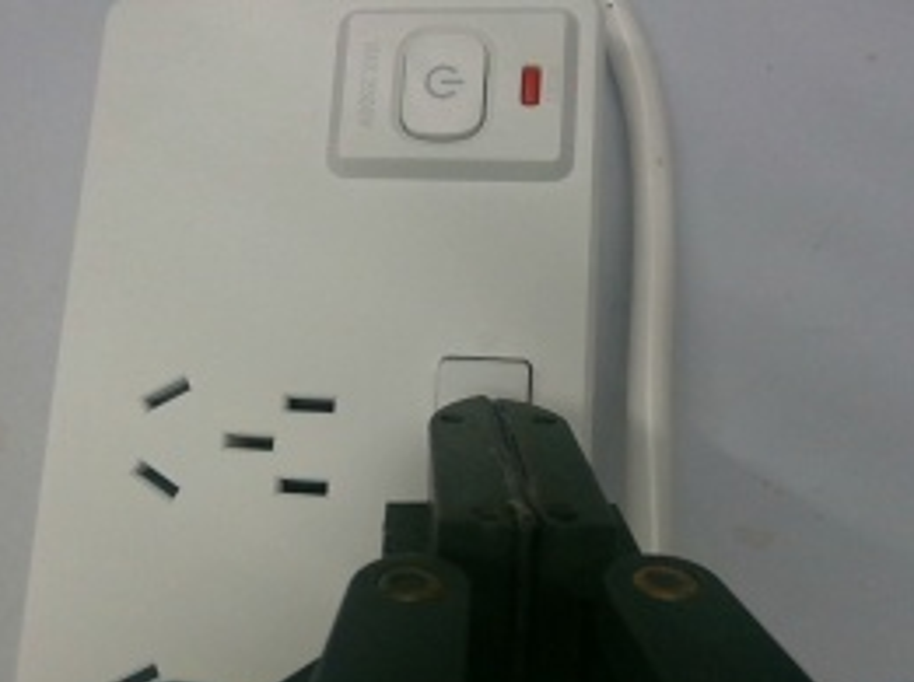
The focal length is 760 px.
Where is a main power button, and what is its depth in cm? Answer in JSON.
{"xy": [446, 61], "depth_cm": 12.0}
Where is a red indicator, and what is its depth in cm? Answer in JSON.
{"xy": [530, 71], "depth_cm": 11.9}
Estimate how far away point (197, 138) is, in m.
0.126
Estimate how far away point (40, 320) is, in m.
0.151
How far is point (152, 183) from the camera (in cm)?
12.6
